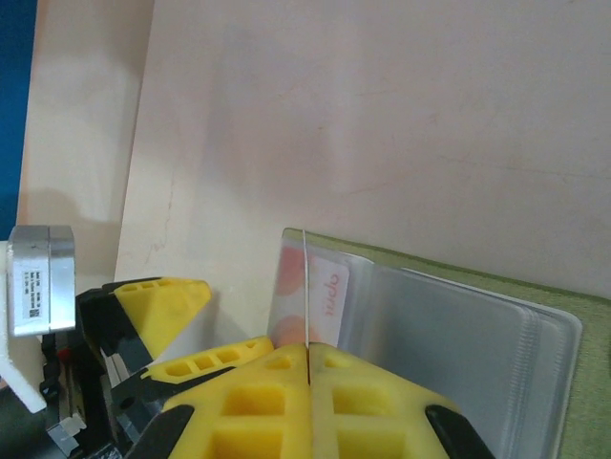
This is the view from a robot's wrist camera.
Please report the distance between the lens and the surface at [122, 204]. [millimetres]
About 599 millimeters from the camera.
Is the surface at [41, 347] more distant from the camera than 410 millimeters? Return a boolean.
False
How far is the surface at [242, 114] from me, looking through this camera (millimetres)?
I'd say 277 millimeters.
is the surface at [533, 237] behind the surface at [362, 230] depth-wise
Return a boolean.
False
The surface at [479, 432] is how far from the surface at [298, 137] (millimetres)?
Best guess: 167 millimeters.
Give the depth of the surface at [298, 137] relative to the camera. [millimetres]
Roughly 220 millimeters from the viewpoint.
Guess how far the surface at [479, 432] is from the lens. [millimetres]
Around 122 millimeters.
